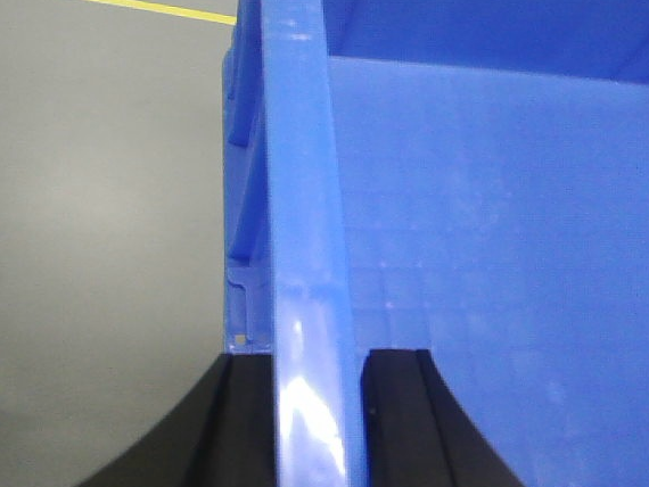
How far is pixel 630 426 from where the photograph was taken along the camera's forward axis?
0.302 metres

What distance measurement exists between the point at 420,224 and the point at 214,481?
0.250 metres

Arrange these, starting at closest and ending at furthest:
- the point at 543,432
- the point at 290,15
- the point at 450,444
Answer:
the point at 450,444 < the point at 290,15 < the point at 543,432

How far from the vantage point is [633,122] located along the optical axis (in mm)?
388

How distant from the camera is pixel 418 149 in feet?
1.070

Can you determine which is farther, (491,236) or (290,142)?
(491,236)

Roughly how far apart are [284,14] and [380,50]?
243 millimetres

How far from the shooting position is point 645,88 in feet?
1.333

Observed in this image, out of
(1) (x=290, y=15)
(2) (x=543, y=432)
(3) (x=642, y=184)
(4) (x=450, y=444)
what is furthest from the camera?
(3) (x=642, y=184)

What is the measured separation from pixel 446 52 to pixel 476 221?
11.5 centimetres

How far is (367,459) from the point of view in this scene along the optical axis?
3.76 inches

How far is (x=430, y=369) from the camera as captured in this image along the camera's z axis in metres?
0.103

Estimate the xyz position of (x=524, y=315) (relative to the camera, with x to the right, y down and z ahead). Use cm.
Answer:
(10.4, 3.8, 29.9)

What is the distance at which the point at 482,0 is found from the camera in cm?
33.4

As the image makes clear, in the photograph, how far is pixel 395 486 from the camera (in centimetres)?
7.7

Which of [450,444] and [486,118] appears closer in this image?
[450,444]

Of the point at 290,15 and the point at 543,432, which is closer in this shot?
the point at 290,15

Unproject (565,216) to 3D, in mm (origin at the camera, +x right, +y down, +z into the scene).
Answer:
(140, -16, 332)

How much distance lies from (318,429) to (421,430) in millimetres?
16

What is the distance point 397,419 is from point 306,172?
0.043 meters

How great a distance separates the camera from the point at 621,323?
0.320 m

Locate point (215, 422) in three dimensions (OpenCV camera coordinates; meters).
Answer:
(-0.017, 0.028, 0.090)
